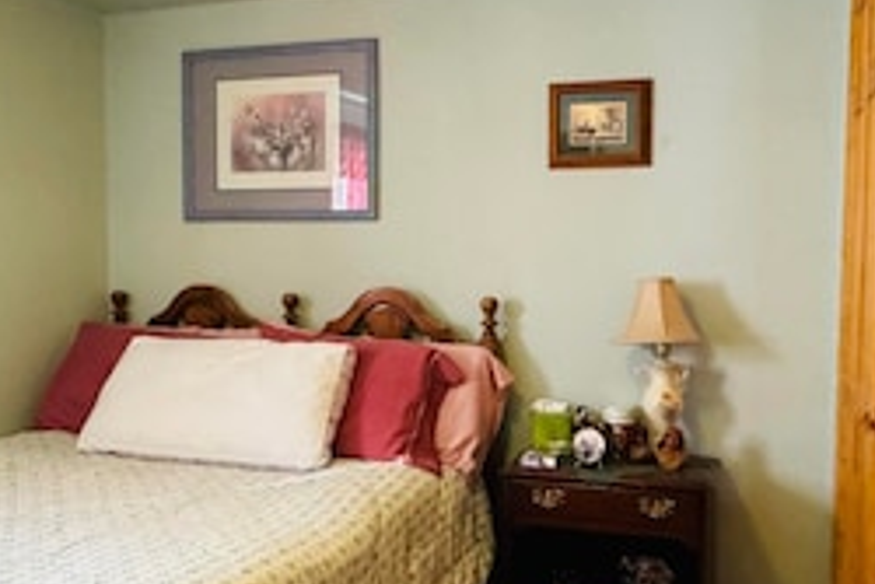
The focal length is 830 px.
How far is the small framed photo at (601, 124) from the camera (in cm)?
276.9
